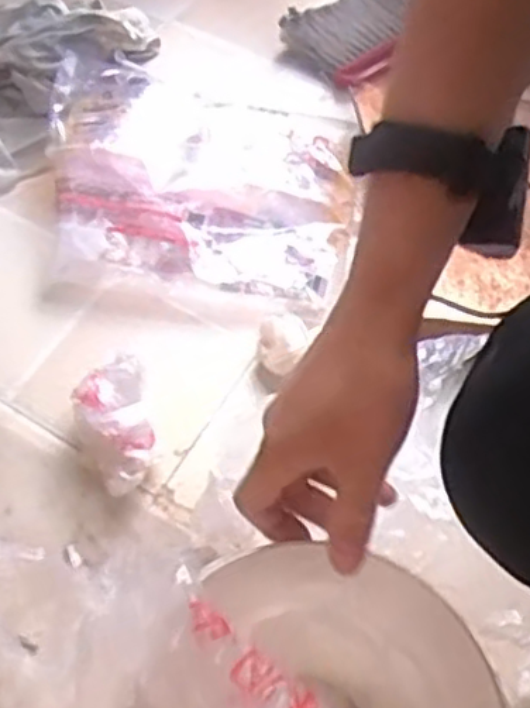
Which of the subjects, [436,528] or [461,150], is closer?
[461,150]

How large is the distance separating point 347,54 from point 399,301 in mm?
562

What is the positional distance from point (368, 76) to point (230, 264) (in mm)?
270

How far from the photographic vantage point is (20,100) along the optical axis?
0.859 meters

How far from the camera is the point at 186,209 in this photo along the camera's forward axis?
776 mm

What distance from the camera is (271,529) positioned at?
47.4 centimetres

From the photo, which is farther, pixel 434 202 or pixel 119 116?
pixel 119 116

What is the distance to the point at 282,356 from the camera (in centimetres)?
70.4

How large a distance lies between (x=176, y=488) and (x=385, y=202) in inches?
13.26

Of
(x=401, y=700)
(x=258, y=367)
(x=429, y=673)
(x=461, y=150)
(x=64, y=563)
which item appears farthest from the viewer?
(x=258, y=367)

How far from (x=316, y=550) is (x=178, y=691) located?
0.107 metres

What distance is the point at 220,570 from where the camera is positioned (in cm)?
45.8

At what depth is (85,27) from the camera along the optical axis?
2.721 ft

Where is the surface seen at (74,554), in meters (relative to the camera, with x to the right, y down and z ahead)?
(-0.137, 0.143, 0.651)

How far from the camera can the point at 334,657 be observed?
568 millimetres

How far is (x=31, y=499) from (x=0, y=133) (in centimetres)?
37.1

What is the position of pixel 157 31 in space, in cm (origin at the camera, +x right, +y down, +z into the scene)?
(-11.6, -34.7, 92.0)

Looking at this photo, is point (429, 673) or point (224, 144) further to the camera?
point (224, 144)

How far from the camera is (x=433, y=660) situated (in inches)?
18.84

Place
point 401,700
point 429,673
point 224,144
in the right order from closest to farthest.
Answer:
1. point 429,673
2. point 401,700
3. point 224,144

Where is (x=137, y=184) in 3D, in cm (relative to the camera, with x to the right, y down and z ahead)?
(-11.9, -16.0, 81.3)

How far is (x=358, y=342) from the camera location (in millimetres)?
418

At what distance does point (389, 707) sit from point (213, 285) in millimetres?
357
